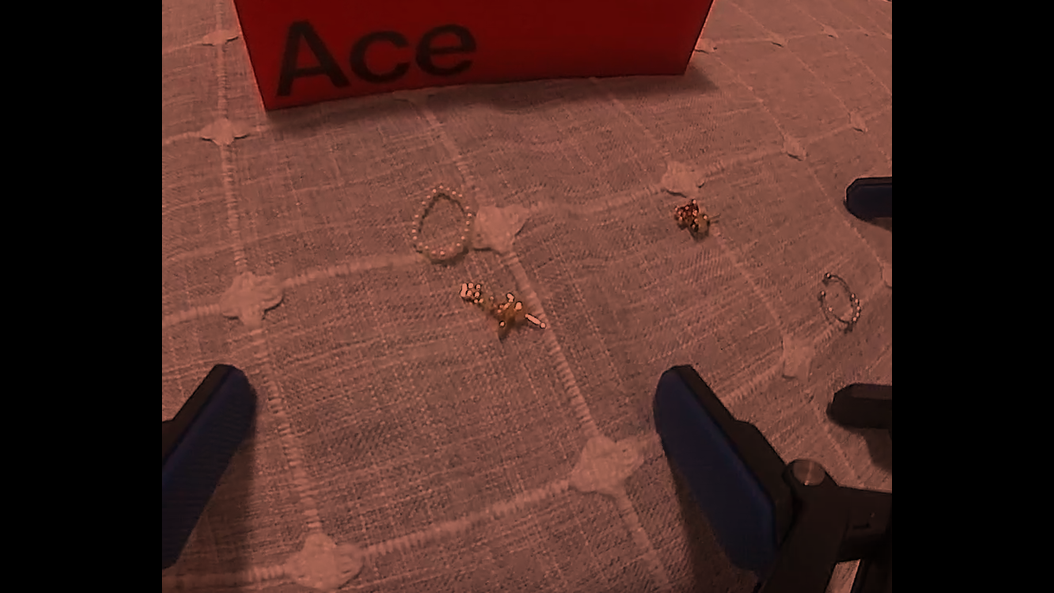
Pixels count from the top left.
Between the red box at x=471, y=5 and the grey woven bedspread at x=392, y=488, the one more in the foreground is the grey woven bedspread.
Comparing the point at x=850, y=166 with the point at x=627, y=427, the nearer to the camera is the point at x=627, y=427.
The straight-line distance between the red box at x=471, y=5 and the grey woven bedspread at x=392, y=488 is 14.3 centimetres.
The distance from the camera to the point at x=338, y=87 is 15.1 centimetres.
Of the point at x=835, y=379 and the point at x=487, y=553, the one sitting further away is the point at x=835, y=379.
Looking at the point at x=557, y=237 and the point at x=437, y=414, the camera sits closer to the point at x=437, y=414.
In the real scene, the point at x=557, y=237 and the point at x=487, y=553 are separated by 8.6 centimetres, point to point.
